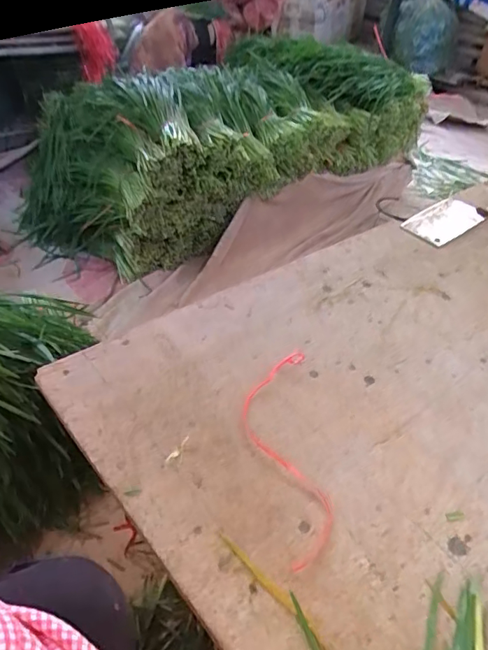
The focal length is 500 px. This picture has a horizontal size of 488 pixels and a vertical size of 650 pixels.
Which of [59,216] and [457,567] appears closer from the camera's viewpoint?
[457,567]

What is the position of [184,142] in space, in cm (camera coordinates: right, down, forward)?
(-13.6, -41.4, 113.5)

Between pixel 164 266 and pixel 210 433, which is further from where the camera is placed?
pixel 164 266

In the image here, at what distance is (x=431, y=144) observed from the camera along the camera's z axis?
225.6 centimetres

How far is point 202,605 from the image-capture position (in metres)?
0.405

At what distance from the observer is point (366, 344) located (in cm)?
66.1

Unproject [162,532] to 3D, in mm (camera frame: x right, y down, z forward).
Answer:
(-73, 185, 446)

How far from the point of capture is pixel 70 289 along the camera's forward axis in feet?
4.080

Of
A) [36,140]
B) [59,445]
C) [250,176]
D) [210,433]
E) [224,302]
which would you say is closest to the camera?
[210,433]

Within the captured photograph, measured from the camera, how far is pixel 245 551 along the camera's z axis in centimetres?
44.0

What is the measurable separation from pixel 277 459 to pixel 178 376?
15.3cm

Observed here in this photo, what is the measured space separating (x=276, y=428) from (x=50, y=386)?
252 millimetres

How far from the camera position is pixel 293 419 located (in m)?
0.547

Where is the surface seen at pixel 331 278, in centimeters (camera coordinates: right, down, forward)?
(13.5, -7.1, 76.7)

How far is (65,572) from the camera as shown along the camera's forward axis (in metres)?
0.376

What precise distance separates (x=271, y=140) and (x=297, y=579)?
106.1 cm

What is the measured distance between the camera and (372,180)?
1.579 meters

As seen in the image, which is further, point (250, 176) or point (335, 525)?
point (250, 176)

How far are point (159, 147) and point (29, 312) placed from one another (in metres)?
0.505

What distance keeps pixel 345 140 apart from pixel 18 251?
97.7 centimetres

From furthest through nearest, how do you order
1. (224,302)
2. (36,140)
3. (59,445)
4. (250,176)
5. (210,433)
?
(36,140) → (250,176) → (59,445) → (224,302) → (210,433)

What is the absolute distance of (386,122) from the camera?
148.4 centimetres

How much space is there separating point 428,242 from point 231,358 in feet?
1.545
